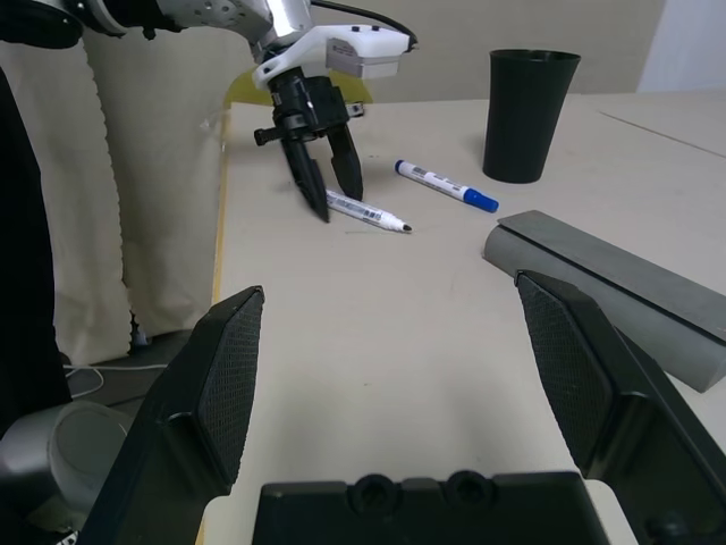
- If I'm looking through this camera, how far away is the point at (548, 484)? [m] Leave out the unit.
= 0.067
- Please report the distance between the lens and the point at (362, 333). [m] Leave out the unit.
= 0.242
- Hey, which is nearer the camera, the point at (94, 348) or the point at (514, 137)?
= point at (514, 137)
